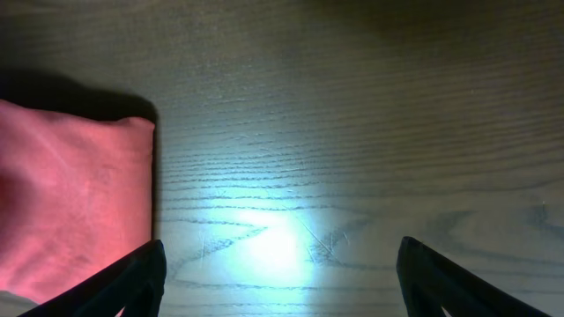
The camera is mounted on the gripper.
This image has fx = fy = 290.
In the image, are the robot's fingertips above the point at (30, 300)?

Yes.

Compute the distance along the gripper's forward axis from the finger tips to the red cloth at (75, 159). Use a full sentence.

Depth-wise, along the approach, the red cloth at (75, 159) lies in front of the fingers by 12 cm.

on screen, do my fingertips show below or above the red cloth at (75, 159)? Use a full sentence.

In the image, the fingertips are below the red cloth at (75, 159).

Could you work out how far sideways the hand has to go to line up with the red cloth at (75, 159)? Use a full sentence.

The side-to-side move that centers the gripper on the red cloth at (75, 159) is 15 cm to the left.

